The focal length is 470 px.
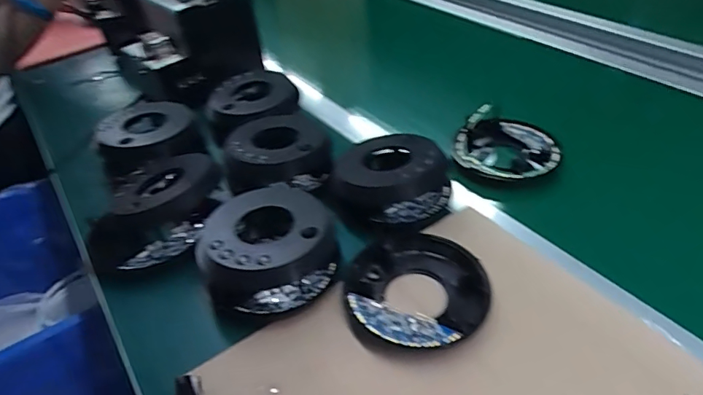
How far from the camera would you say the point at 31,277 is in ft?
3.05

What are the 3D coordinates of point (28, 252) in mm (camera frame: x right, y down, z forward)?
(-623, 106, 911)

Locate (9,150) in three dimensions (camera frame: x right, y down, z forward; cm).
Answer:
(-81.0, -11.1, 111.6)

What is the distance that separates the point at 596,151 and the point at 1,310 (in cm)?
126.6

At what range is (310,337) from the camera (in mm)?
399

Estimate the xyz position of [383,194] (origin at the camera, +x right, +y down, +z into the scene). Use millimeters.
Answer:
(33, -3, 475)

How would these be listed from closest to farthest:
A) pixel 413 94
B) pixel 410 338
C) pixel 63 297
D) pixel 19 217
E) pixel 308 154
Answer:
pixel 410 338 < pixel 308 154 < pixel 63 297 < pixel 19 217 < pixel 413 94

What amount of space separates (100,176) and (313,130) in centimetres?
27.2

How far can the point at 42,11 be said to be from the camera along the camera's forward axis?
2.586ft

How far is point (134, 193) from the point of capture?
19.78 inches

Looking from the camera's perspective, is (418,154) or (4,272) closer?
(418,154)

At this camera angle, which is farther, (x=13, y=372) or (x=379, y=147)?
(x=13, y=372)

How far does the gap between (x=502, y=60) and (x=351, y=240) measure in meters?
0.79

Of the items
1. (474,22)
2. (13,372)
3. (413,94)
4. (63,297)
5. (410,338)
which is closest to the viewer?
(410,338)

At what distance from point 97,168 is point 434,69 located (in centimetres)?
97.6

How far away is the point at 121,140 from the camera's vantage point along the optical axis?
0.55 metres

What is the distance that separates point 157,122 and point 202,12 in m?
0.17

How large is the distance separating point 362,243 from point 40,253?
2.483 ft

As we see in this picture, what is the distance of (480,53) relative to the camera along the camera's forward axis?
111.8 cm

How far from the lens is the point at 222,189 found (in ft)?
1.75

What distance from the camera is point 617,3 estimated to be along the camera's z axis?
1.42 meters

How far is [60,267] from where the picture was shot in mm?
944

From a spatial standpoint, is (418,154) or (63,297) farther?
(63,297)
